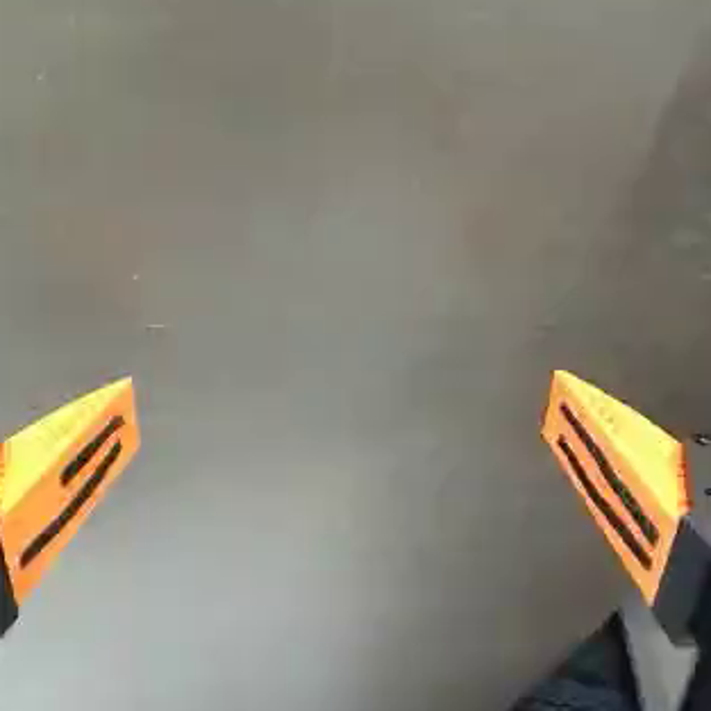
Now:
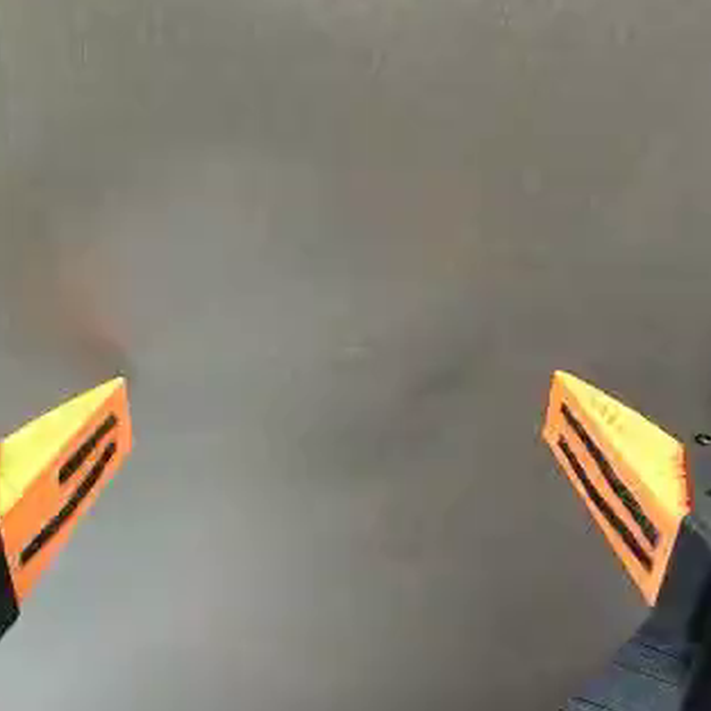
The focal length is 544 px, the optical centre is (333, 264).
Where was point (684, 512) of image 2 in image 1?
on the gripper
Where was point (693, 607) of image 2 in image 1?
on the gripper
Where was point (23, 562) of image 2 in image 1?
on the gripper
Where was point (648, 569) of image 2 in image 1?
on the gripper
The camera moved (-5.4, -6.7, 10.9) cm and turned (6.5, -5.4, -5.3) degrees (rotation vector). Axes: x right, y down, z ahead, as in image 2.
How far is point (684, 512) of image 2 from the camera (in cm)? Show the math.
In image 1: it moves with the camera, so can't triangulate
Estimated depth ≈ 11.8 cm
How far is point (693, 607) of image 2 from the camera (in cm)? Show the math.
In image 1: it moves with the camera, so can't triangulate
Estimated depth ≈ 11.2 cm
